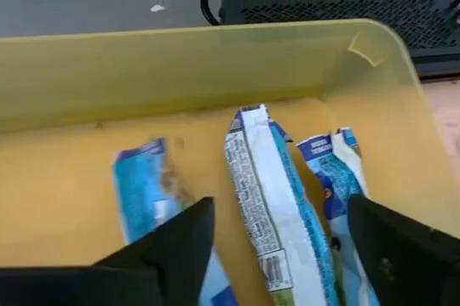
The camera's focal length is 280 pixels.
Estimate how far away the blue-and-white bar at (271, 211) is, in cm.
14.4
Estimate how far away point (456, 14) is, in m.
0.670
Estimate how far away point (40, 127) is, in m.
0.149
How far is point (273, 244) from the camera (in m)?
0.135
